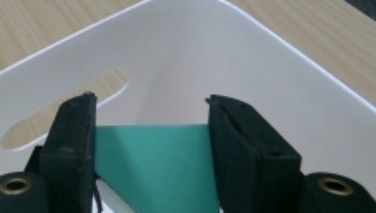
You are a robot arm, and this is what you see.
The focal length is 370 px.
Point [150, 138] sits 10.2 cm from the camera.
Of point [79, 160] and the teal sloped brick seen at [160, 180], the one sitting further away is the teal sloped brick seen at [160, 180].
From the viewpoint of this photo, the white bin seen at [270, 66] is 19.1 cm away.
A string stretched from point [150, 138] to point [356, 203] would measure 5.1 cm.
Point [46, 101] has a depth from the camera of 18.6 cm.
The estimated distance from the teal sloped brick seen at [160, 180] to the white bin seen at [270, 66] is 11.2 cm.
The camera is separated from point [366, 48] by 38.6 cm.
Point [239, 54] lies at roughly 20.3 cm from the camera.
